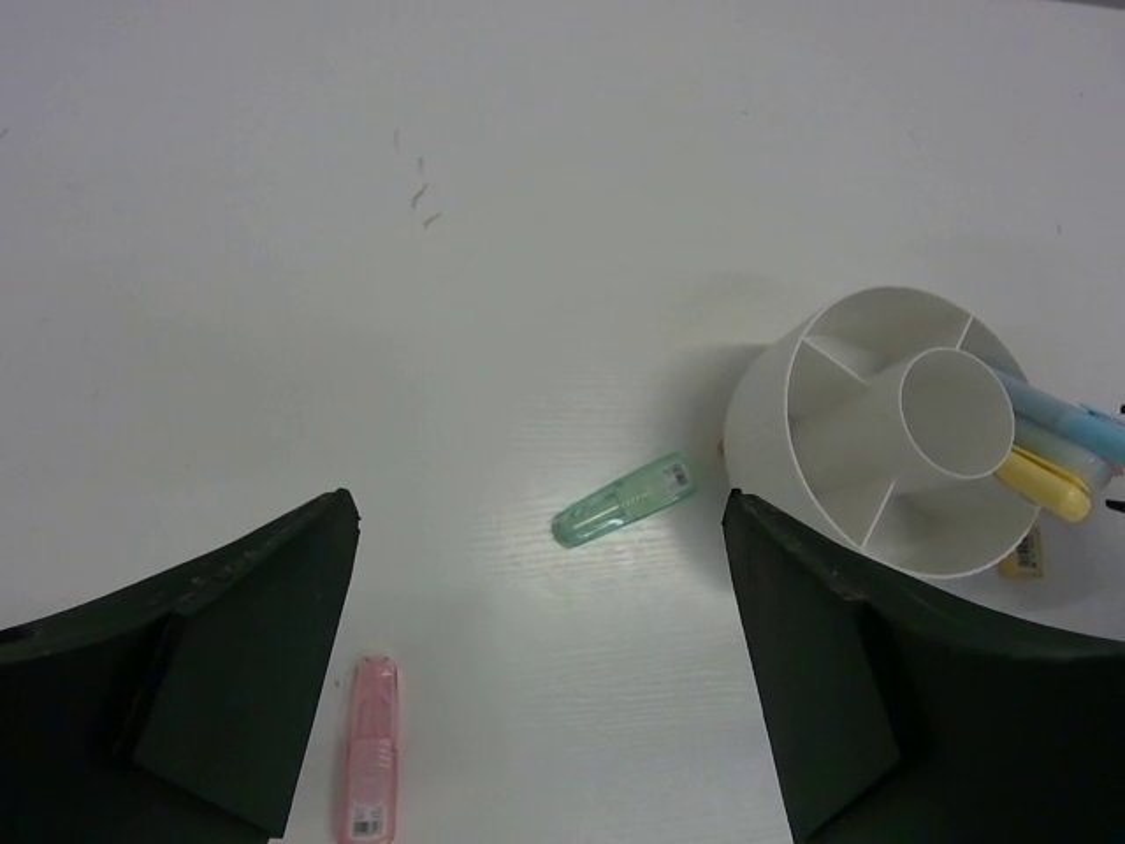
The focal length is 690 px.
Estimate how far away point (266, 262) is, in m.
0.38
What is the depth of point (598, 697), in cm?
36.4
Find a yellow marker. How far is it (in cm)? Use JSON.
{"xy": [1045, 484], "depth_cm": 31.8}
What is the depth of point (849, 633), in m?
0.09
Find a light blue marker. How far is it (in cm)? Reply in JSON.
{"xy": [1055, 415], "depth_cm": 32.7}
